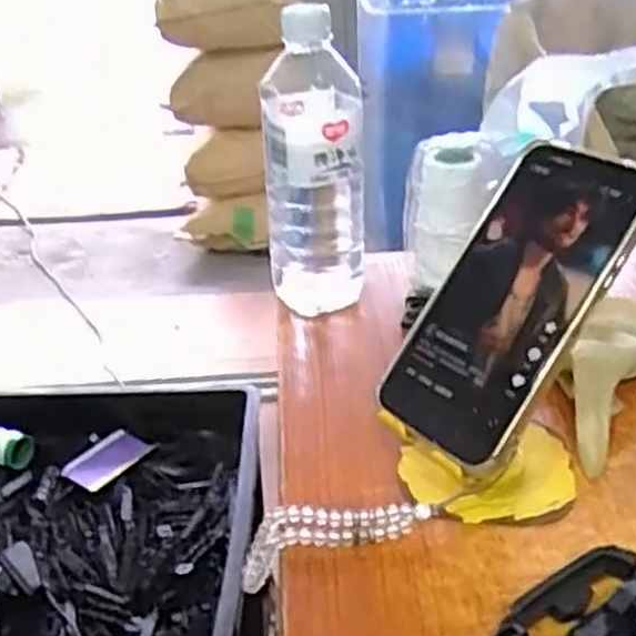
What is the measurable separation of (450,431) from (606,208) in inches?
5.23

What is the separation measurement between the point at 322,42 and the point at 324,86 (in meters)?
0.03

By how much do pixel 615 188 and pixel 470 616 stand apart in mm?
213

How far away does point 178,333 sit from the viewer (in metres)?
1.79

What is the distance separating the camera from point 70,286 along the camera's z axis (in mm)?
2061

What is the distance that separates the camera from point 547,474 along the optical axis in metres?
0.45

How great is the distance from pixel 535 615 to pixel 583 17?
1.27 m

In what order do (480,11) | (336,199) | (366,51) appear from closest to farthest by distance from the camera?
1. (336,199)
2. (366,51)
3. (480,11)

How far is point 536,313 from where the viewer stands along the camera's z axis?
405mm

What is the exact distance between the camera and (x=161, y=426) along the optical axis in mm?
1054

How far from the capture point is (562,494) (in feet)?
1.43

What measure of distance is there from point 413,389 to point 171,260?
180.4 centimetres

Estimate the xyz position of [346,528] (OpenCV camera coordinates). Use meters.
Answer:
(0.014, 0.103, 0.414)

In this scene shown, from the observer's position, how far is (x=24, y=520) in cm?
93.3

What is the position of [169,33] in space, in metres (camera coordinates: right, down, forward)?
(-0.339, -0.647, 1.857)

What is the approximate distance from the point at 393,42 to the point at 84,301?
937 millimetres

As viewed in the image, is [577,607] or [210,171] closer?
[577,607]

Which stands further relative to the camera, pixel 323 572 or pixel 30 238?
pixel 30 238

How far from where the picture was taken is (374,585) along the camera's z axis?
38.6cm

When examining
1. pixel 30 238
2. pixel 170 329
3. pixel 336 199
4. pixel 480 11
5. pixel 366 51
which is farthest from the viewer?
pixel 30 238

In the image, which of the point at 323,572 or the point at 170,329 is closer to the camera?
the point at 323,572

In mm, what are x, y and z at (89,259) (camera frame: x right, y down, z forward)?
(-619, -160, 2239)

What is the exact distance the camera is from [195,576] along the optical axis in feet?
2.74
